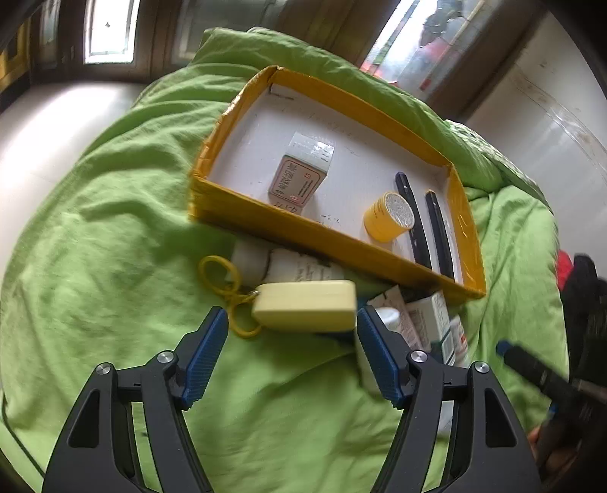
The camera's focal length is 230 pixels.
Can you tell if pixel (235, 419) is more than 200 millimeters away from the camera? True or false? false
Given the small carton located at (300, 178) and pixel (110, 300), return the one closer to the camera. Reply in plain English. Pixel (110, 300), by the look of it.
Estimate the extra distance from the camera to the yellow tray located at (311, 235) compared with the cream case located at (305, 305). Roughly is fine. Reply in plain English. Roughly 29 millimeters.
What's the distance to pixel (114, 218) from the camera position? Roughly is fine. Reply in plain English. I'd say 124 millimeters.
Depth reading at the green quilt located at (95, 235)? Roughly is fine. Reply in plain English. Maybe 114 millimeters.
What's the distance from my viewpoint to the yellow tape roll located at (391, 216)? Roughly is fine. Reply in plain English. Depth: 185 millimeters.
